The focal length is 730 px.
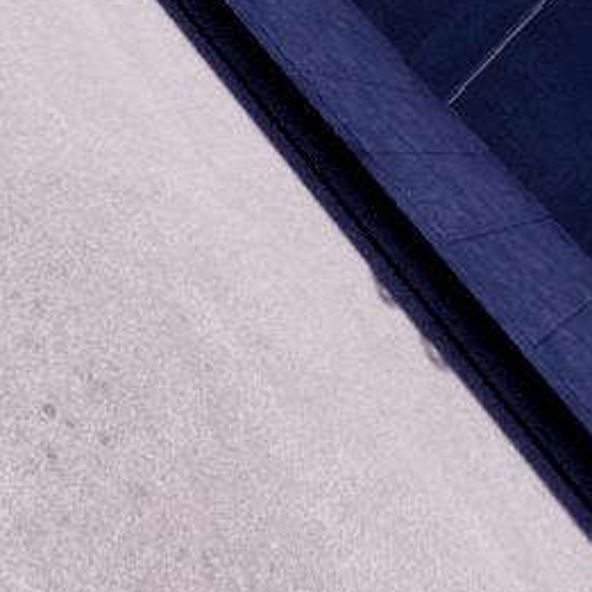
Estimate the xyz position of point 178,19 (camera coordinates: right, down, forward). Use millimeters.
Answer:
(-1197, -2840, 7148)

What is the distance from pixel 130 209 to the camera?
4.67m

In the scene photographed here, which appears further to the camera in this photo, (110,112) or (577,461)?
(577,461)

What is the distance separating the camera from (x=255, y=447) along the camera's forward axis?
4.05m

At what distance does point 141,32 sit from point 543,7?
20.6ft

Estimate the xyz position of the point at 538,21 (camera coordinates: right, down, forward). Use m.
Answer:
(3.51, -3.98, 9.93)

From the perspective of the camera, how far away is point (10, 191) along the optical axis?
4.09 metres

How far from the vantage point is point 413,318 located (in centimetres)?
617

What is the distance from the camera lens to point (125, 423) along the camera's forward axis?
11.8ft

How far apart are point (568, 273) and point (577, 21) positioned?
3.67 metres

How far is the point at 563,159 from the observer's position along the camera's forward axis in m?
10.1

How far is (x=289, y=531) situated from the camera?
12.6 ft

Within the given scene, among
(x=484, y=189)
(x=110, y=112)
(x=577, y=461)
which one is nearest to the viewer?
(x=110, y=112)

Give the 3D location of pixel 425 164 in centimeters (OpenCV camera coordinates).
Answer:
(150, -155, 822)

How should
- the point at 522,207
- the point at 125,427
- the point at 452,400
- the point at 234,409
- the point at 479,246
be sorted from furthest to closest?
the point at 522,207, the point at 479,246, the point at 452,400, the point at 234,409, the point at 125,427

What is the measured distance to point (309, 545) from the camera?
12.7ft

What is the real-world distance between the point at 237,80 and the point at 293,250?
7.81ft

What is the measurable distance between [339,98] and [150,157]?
327 centimetres

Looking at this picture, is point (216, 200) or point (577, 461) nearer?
point (216, 200)

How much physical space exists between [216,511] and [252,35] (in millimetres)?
5342

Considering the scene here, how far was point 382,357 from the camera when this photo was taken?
5453 mm

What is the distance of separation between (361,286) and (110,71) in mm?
2652

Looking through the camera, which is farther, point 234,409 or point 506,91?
point 506,91
